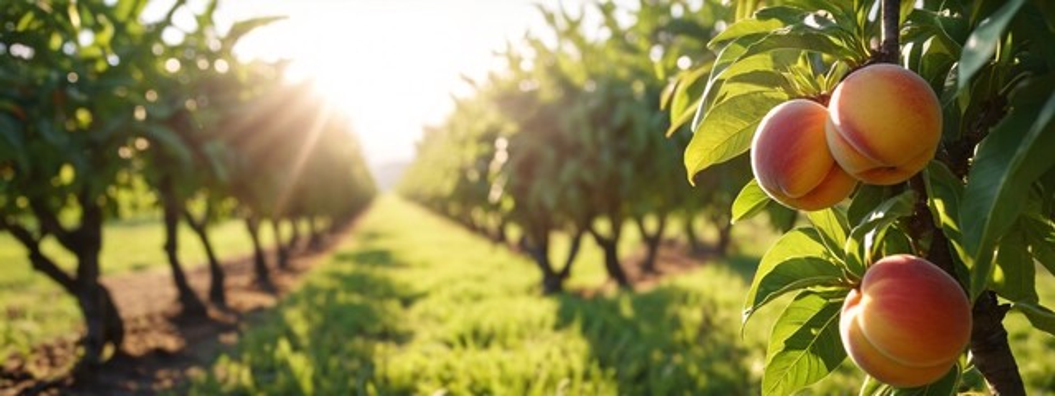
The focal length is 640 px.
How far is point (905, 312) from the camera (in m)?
0.883
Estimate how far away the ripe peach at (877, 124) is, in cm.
84.0
